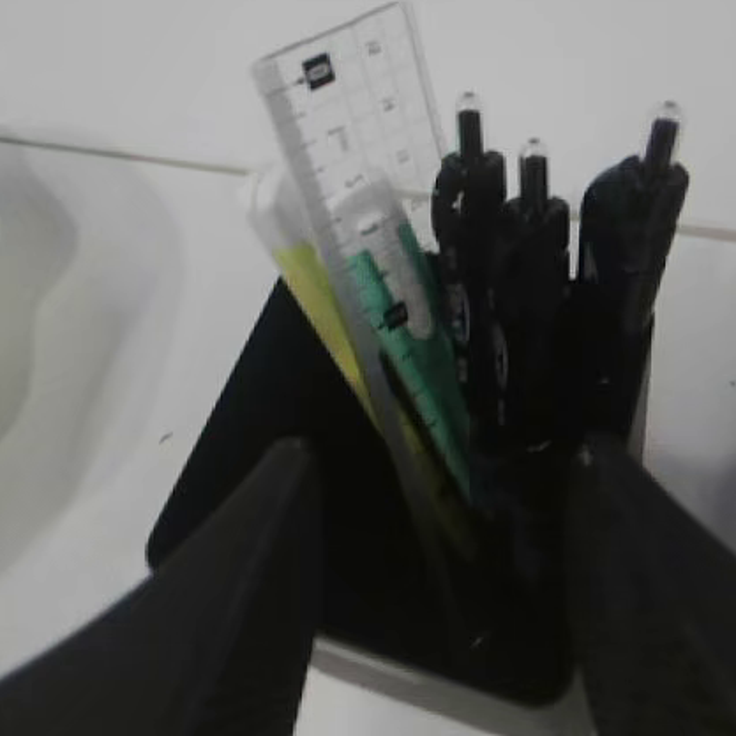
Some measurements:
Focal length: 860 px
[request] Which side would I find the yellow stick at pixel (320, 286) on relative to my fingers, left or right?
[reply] Left.
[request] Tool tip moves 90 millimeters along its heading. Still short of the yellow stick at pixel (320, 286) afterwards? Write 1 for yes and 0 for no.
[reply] 0
